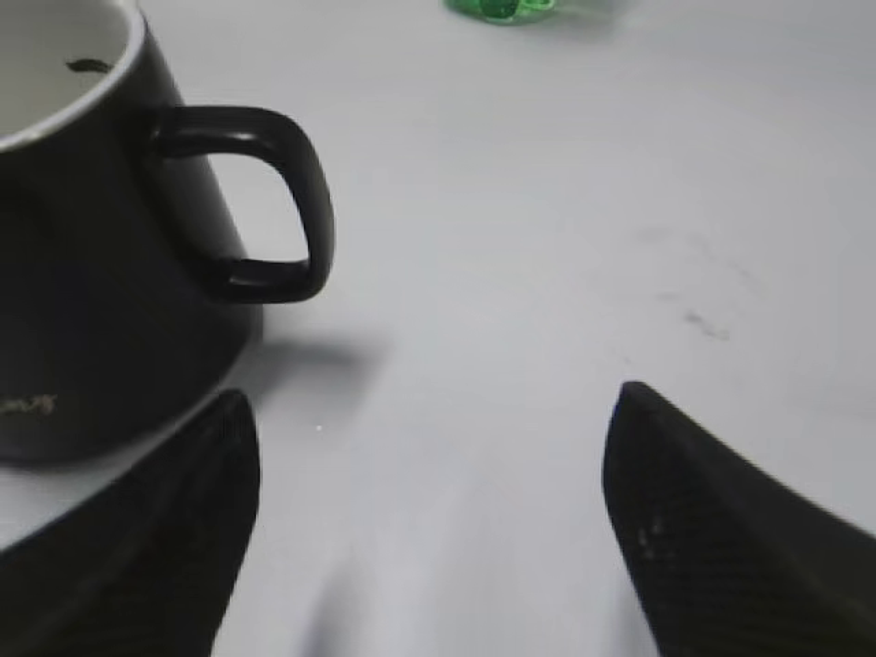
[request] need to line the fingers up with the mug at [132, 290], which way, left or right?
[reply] Left
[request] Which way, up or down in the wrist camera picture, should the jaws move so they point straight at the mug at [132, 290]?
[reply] Up
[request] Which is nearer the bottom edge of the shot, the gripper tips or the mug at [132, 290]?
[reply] The gripper tips
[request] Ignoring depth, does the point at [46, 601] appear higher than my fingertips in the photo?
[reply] No
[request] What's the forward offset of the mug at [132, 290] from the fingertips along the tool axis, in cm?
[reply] About 3.4 cm
